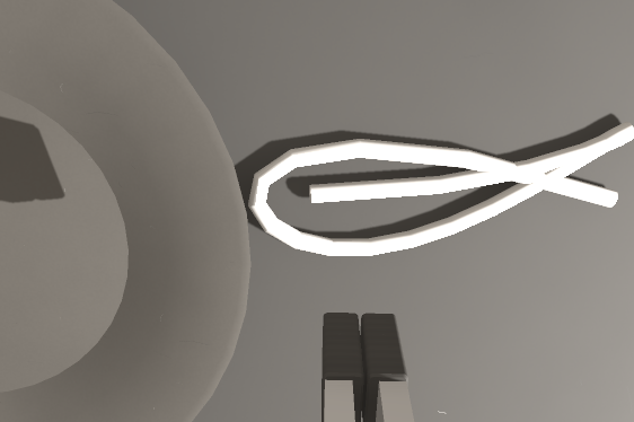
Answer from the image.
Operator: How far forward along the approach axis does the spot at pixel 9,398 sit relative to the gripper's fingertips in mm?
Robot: 35
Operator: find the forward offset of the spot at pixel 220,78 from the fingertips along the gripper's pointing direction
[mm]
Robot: 68
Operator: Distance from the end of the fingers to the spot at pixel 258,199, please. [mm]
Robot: 65
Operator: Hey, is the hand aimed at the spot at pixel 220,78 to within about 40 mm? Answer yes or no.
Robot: No.
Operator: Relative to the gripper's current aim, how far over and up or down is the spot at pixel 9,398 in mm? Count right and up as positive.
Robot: -112, -49
